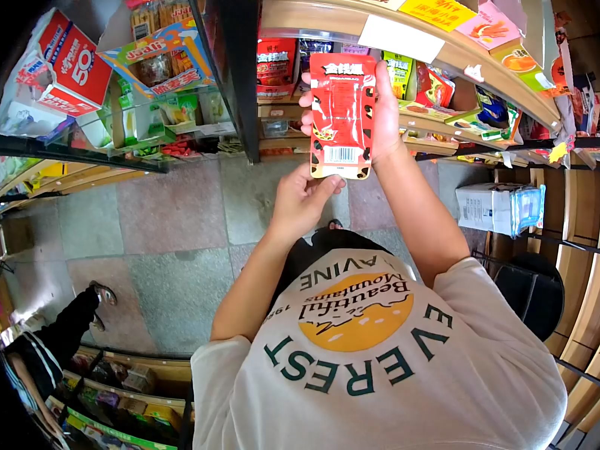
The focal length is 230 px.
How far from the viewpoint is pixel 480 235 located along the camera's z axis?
158.6cm

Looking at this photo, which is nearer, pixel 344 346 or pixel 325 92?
pixel 344 346

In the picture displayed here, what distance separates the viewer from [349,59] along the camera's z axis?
20.4 cm

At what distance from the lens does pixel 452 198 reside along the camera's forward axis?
1.428 m

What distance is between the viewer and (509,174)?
1551 mm

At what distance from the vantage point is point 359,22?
0.148 m

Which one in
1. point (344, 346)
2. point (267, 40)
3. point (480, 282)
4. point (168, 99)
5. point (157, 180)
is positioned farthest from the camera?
point (157, 180)

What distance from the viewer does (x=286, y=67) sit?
1.112ft

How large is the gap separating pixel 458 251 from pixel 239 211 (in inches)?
42.49

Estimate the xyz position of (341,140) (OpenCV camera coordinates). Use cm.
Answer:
(4.8, -10.0, 25.8)

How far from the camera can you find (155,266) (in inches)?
44.83

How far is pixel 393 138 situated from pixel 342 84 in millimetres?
88

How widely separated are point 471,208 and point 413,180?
150.2cm

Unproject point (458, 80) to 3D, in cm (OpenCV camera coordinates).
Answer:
(37.9, -36.2, 38.5)

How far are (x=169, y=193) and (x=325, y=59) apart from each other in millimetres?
1199

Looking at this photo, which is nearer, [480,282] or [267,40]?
[480,282]

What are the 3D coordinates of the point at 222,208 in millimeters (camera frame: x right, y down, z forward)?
(-419, -86, 1189)

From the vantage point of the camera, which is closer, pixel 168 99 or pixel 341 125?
pixel 341 125

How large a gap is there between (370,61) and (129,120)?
668mm

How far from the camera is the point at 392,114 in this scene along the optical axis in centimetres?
22.5

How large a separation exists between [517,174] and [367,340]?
2603 mm

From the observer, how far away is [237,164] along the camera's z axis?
1.167 meters

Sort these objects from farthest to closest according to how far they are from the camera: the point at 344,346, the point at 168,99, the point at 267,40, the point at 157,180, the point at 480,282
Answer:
the point at 157,180, the point at 168,99, the point at 267,40, the point at 480,282, the point at 344,346
